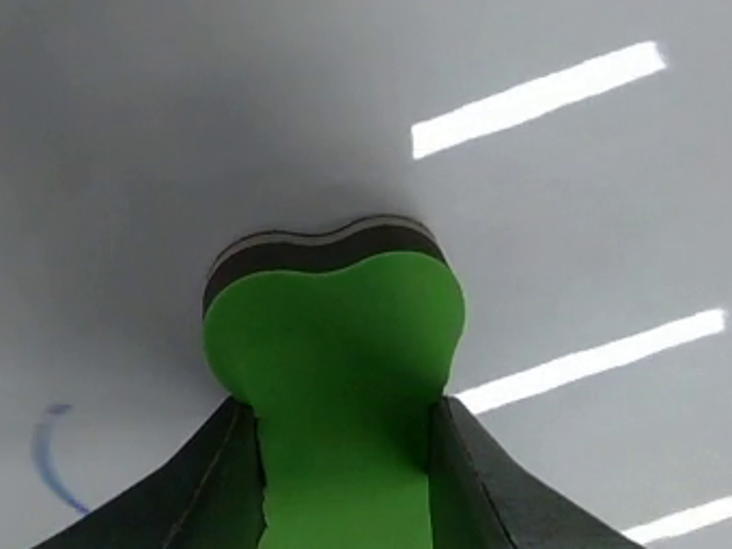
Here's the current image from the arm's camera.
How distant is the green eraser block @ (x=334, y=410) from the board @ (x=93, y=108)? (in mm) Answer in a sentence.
The distance separating the board @ (x=93, y=108) and the green eraser block @ (x=334, y=410) is roughly 60 mm.

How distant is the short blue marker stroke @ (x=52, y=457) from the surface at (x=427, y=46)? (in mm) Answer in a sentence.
The distance separating the surface at (x=427, y=46) and the short blue marker stroke @ (x=52, y=457) is roughly 101 mm.

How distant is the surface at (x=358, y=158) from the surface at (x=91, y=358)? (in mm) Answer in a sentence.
The distance separating the surface at (x=91, y=358) and the surface at (x=358, y=158) is roughly 59 mm.

